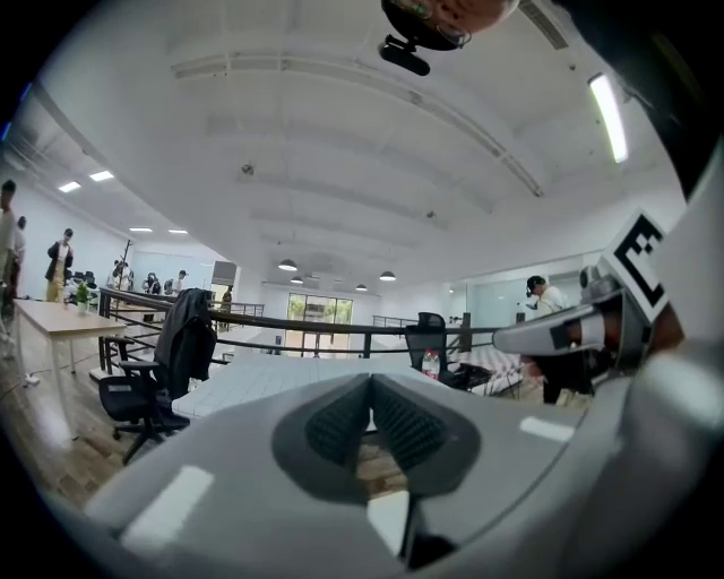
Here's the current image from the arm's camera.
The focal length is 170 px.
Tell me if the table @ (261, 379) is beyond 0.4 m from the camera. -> yep
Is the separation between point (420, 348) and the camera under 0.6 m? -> nope
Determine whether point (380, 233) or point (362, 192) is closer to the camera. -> point (362, 192)
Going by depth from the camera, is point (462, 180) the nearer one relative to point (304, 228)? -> yep
